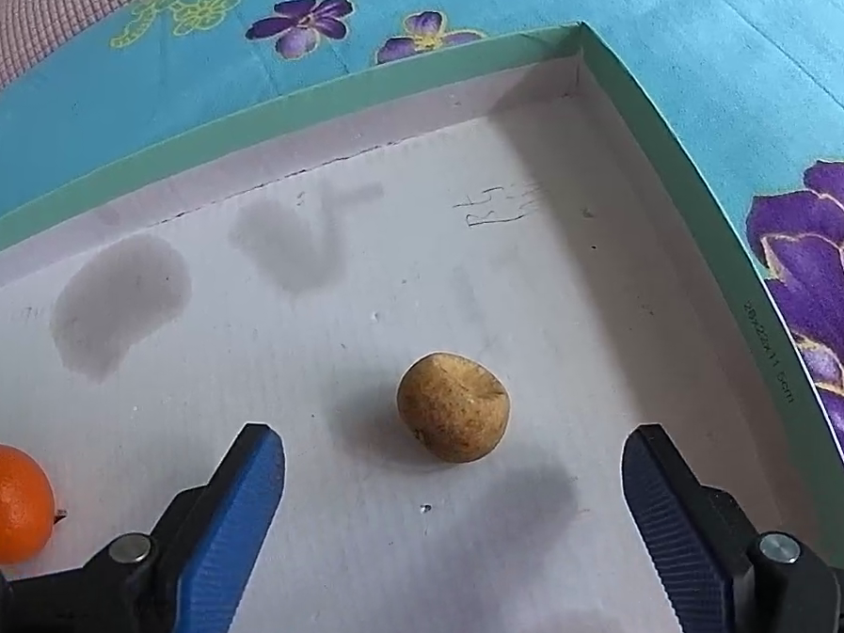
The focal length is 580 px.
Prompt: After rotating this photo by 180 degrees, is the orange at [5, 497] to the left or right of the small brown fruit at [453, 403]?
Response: Right.

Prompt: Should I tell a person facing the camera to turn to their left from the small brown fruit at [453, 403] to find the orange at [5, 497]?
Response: No.

